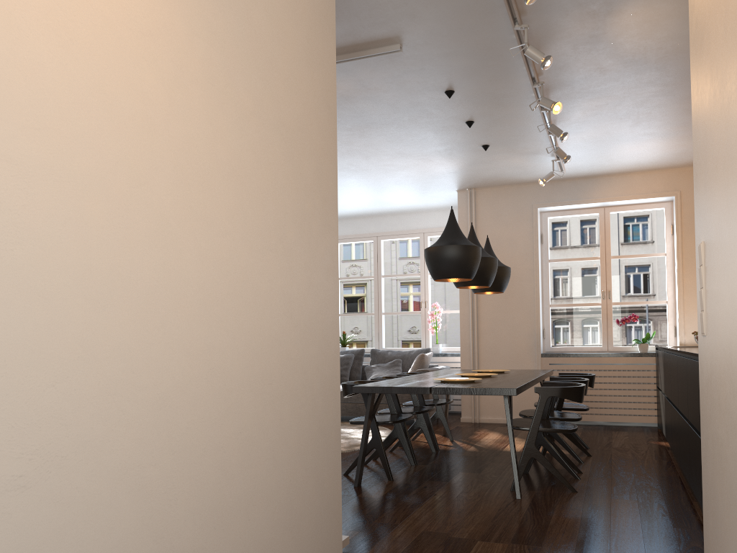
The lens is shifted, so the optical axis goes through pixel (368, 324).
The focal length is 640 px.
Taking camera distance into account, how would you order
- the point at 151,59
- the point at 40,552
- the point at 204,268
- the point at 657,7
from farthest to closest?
the point at 657,7 > the point at 204,268 > the point at 151,59 > the point at 40,552

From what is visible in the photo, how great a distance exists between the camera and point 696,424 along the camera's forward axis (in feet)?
11.5

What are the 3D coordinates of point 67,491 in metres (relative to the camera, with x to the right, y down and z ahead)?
(-0.63, 0.35, 1.33)

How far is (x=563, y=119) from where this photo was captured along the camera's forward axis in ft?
17.2

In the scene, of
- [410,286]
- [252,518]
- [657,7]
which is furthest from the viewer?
[410,286]

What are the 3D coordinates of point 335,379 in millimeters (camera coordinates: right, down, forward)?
(-135, 226, 2626)

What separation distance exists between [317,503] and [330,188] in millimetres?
1261

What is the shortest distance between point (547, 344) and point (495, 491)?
12.3 ft

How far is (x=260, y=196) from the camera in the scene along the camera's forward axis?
210cm

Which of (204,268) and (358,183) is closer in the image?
(204,268)

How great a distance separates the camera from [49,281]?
130 cm

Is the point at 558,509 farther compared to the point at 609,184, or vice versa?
the point at 609,184

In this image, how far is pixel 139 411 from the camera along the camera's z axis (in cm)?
154

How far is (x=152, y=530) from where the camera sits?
5.16 ft

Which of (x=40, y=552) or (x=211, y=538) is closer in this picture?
(x=40, y=552)

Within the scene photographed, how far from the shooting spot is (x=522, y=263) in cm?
740

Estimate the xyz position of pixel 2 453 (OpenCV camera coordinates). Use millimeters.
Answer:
(-686, 243, 1193)

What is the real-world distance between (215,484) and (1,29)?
4.00 feet

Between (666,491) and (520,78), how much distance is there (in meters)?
2.92

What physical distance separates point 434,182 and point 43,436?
6449mm

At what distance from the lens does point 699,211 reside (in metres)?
2.08

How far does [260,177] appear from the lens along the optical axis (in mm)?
2096

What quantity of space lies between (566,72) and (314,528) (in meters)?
3.51
